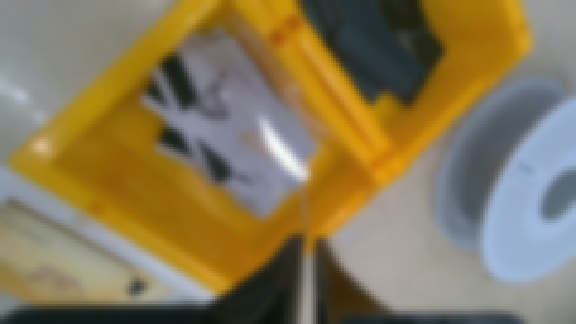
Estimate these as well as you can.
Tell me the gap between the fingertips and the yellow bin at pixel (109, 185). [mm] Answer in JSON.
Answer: {"answer_mm": 102}
